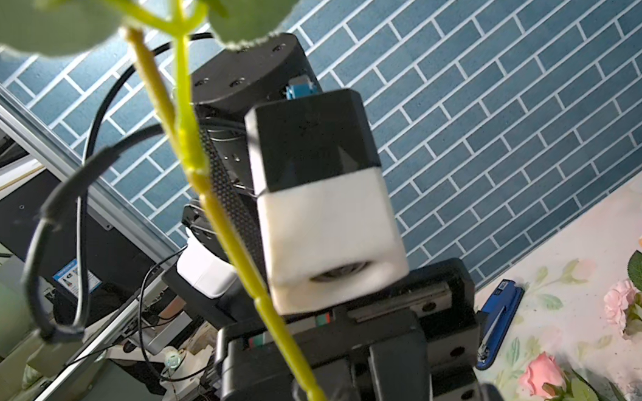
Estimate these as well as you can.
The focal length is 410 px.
Question: Which of pixel (583, 3) and pixel (589, 392) is at the front, depth-wise?
Answer: Pixel (589, 392)

Question: Which of pixel (420, 320) and pixel (299, 18) is at the front, depth-wise?
Answer: Pixel (420, 320)

Question: Which of pixel (595, 32) and pixel (622, 361) is at the front, depth-wise?
Answer: Pixel (622, 361)

Question: Pixel (509, 110) — depth?
Answer: Around 71.0 cm

Question: Estimate the distance that separates pixel (622, 361) and pixel (420, 320).
Answer: Around 53.0 cm

Question: Let me check the distance from pixel (509, 110) to pixel (299, 18).
Answer: Around 40.7 cm

